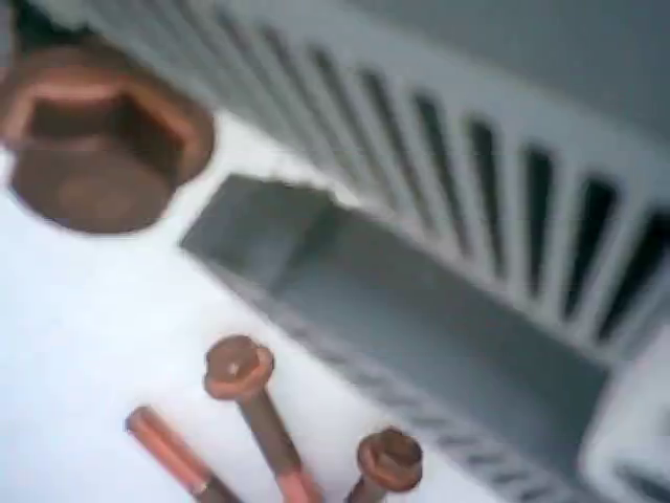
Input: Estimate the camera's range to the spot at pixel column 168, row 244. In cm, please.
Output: 30.1
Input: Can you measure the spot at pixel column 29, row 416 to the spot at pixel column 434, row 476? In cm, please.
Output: 19.6
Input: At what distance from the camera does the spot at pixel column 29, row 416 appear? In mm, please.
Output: 228
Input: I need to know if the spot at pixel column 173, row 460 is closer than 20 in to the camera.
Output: Yes
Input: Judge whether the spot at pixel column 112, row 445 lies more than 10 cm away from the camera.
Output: Yes
